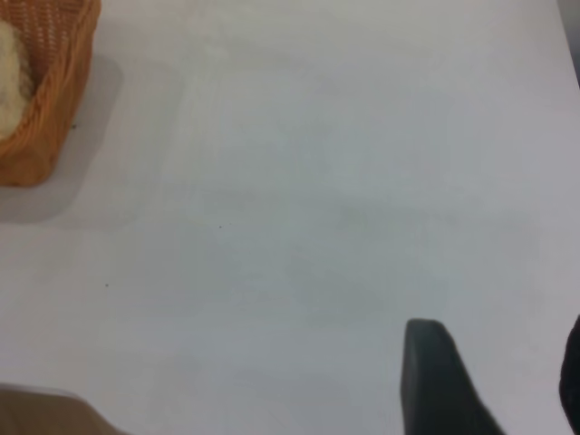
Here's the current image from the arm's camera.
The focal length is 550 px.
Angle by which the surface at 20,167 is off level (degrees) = 70
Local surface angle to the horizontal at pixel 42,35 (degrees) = 41
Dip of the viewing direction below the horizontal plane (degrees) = 59
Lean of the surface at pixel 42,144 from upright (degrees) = 15
